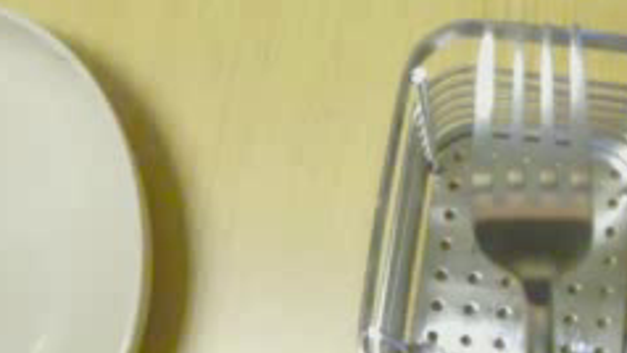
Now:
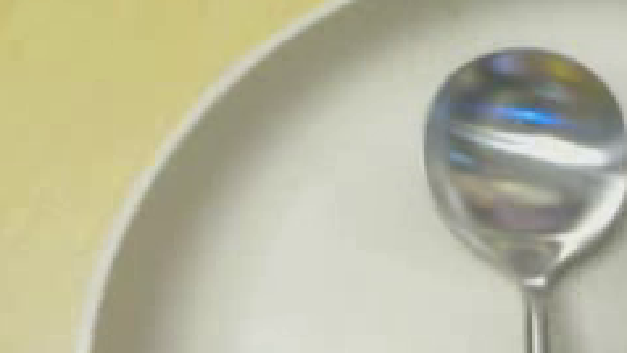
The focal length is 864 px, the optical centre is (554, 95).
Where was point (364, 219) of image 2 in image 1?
out of view
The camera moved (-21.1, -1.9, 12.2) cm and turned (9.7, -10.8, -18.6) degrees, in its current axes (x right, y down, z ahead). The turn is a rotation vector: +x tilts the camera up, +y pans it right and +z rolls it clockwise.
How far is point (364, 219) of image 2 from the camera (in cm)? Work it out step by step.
Match in image 1: out of view, so can't triangulate
Estimated depth ≈ 18.3 cm
